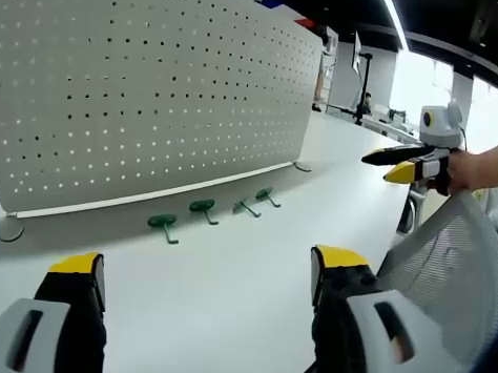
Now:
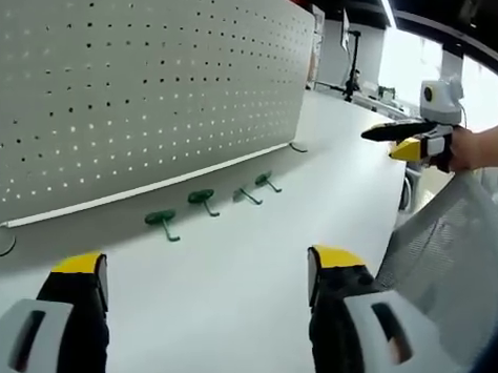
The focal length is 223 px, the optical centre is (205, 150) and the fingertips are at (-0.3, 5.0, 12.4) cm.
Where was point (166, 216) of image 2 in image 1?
[167, 220]
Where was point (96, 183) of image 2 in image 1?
[105, 185]
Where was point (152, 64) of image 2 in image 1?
[165, 79]
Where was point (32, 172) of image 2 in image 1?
[46, 168]
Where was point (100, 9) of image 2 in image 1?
[118, 25]
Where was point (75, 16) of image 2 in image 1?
[95, 28]
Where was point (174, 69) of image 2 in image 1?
[185, 86]
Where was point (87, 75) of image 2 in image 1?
[104, 84]
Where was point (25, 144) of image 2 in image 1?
[42, 142]
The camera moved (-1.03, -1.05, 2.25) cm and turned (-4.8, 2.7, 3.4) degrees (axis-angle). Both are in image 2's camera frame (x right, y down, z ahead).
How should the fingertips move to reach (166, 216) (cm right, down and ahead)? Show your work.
Same point in image 1: (167, 220)
Lens distortion: too large to triangulate
Estimated depth: about 29.9 cm
Right of the camera: about -5.5 cm
Down from the camera: about 9.1 cm
From the fingertips = (right, down, depth) - fingertips = (-5.5, 9.1, 29.9) - (-0.3, 5.0, 12.4) = (-5.2, 4.1, 17.5) cm
Would closing now pinch that exact spot? no
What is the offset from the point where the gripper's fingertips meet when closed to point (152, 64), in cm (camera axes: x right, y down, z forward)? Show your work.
Same point in image 1: (165, 79)
Lens distortion: small
With the camera's turn undone = (165, 79) rotated by (4.8, -2.7, -3.4) degrees = (148, 60)
Disparity in x = 148 - 152 = -4 px, too small to triangulate
Estimated depth: about 28.1 cm
Right of the camera: about -7.2 cm
Down from the camera: about -11.7 cm
From the fingertips = (right, down, depth) - fingertips = (-7.2, -11.7, 28.1) - (-0.3, 5.0, 12.4) = (-6.9, -16.7, 15.7) cm
Would closing now pinch that exact spot? no
